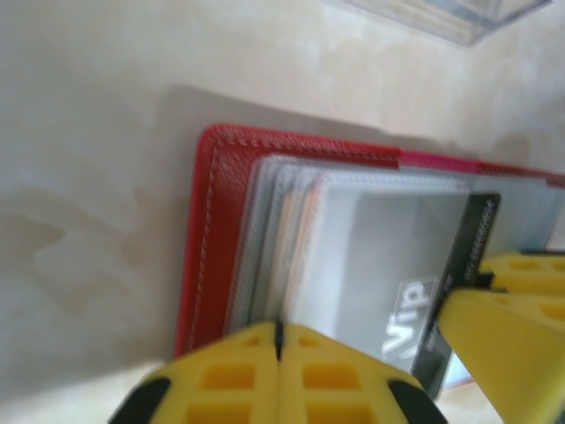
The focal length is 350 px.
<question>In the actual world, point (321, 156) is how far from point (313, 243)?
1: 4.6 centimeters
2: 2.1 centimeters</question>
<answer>2</answer>
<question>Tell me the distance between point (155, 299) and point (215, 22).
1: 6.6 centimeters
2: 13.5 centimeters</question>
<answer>1</answer>
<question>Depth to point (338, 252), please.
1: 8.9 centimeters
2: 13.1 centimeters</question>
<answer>1</answer>
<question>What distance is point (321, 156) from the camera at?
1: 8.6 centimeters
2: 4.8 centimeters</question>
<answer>1</answer>
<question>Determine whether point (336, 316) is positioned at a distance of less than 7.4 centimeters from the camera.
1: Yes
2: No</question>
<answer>2</answer>
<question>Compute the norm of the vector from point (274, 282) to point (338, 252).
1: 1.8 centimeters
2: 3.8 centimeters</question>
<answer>1</answer>
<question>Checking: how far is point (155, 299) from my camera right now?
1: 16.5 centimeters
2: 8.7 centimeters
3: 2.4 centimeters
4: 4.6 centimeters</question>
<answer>2</answer>
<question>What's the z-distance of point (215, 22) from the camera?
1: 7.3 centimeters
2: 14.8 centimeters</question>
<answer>1</answer>
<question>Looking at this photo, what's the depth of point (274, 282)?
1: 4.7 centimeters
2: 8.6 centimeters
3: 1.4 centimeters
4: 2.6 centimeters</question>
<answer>2</answer>
